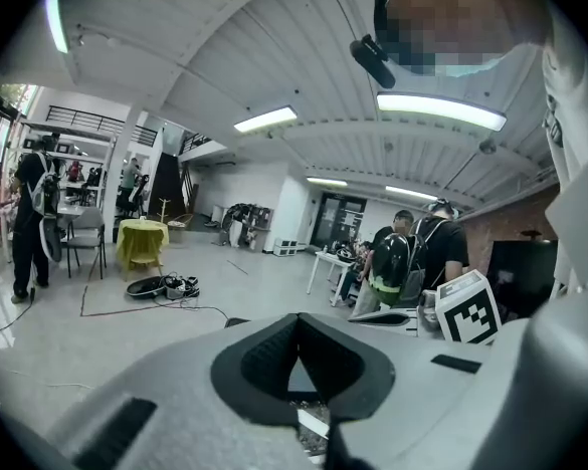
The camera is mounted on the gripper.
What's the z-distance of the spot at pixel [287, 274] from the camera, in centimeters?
322 centimetres
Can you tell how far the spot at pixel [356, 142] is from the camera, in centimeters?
251 centimetres
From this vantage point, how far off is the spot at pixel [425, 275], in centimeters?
70 centimetres
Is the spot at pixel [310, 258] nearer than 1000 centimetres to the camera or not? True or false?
true
